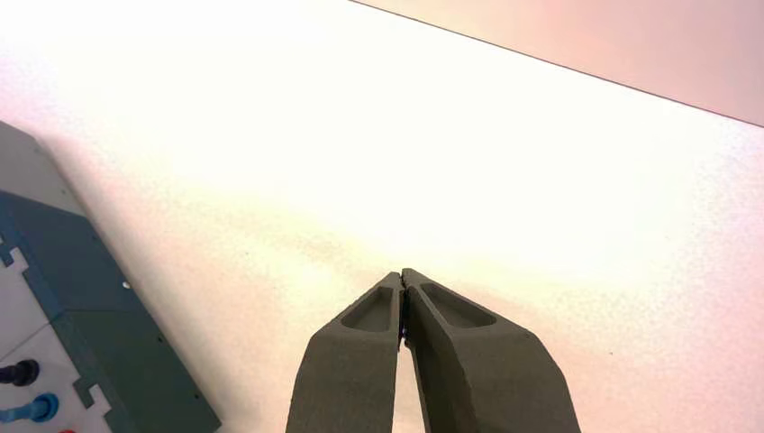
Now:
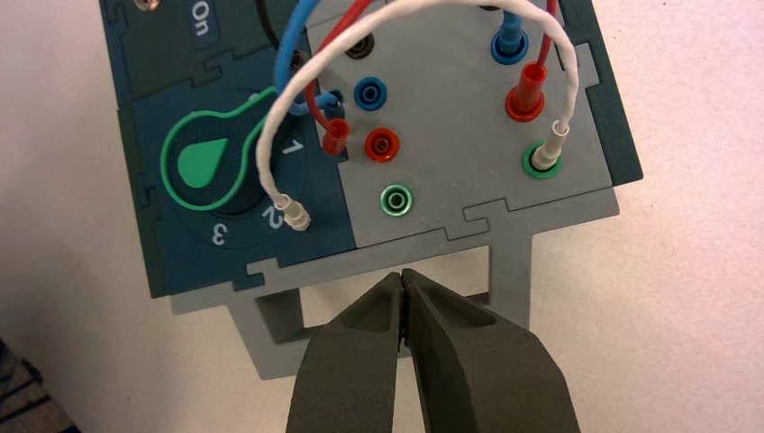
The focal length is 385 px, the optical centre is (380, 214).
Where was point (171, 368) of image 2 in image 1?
out of view
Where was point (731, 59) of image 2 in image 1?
[311, 290]
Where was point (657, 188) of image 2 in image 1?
[279, 389]
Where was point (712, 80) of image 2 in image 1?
[302, 305]
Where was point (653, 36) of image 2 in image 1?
[264, 278]
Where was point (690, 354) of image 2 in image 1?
out of view
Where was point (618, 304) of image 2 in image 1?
out of view
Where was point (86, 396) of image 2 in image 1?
out of view
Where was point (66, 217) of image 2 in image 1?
out of view
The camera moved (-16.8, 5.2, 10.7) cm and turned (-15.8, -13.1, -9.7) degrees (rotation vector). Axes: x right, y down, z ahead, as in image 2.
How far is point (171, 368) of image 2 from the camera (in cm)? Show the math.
Same point in image 1: out of view, so can't triangulate
Depth: about 28.4 cm
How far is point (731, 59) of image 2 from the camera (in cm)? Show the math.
Same point in image 1: (311, 290)
Lens distortion: small
With the camera's turn undone = (311, 290) rotated by (15.8, 13.1, 9.7) degrees = (398, 178)
Shift in x = 398 - 731 = -333 px
Pixels from centre = 398 - 380 = 18 px
Depth = (focal length * move right - pixels from centre * move ahead) / shift = (385 * (-16.8) - 18 * 10.7) / (-333) = (-6468 - 192.6) / (-333) = -6660.6 / (-333) = 20.0 cm
